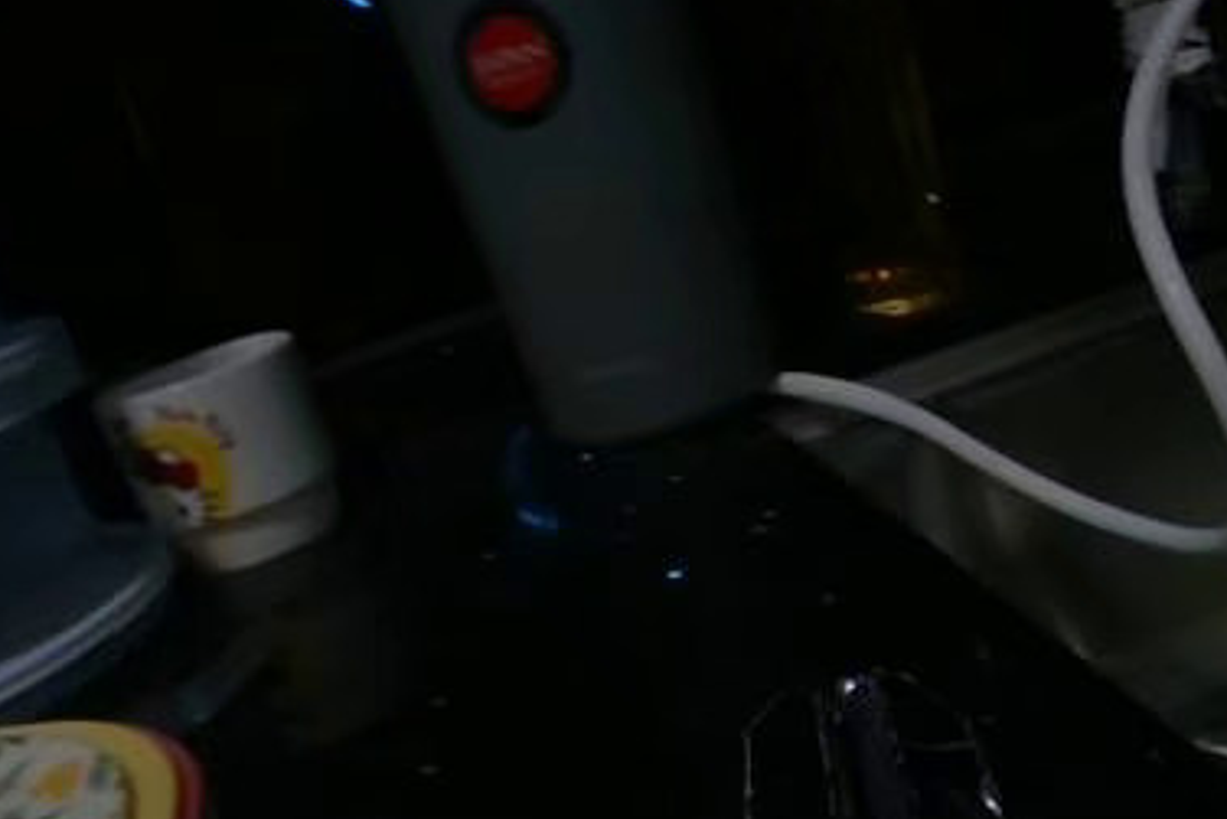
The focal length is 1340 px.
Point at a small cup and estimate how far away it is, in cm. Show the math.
Position in the image: (223, 438)
Endpoints: (137, 494), (322, 422)
Span in the image = sqrt((322 - 137)^2 + (494 - 422)^2) = 199 px
Real span: about 7.9 cm
Distance = focal length * real span / span in the image = 1340 * 7.9 / 199 = 53.2 cm
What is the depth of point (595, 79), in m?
0.508
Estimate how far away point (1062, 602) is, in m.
0.632
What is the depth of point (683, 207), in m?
0.539
